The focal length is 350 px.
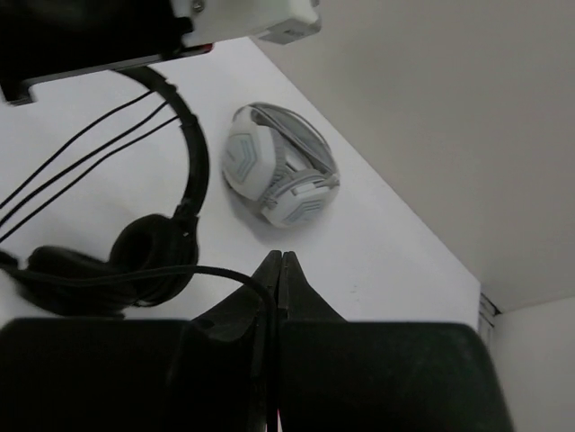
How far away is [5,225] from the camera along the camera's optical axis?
12.88 inches

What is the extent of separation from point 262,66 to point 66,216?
0.47 m

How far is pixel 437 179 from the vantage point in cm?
69.9

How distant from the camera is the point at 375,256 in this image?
62.4 cm

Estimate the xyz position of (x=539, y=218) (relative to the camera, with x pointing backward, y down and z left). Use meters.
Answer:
(-0.653, 0.009, -0.457)

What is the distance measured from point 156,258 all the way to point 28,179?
205 millimetres

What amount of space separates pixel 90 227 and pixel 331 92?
49.9cm

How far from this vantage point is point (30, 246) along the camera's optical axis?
0.33 meters

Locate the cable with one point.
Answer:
[216, 273]

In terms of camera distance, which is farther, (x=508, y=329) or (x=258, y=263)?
(x=508, y=329)

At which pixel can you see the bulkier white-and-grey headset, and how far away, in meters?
(278, 175), 0.451 meters

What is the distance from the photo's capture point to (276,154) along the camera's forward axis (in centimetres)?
44.9

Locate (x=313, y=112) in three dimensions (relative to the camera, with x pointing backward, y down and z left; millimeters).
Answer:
(-712, -204, -36)

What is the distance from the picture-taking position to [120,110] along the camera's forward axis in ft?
1.49

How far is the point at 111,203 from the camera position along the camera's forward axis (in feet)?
1.29

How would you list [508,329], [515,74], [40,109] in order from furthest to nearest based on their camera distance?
[508,329] > [515,74] > [40,109]

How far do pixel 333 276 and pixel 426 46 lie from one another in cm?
40.2

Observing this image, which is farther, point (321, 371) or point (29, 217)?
point (29, 217)

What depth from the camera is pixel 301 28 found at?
0.570 ft
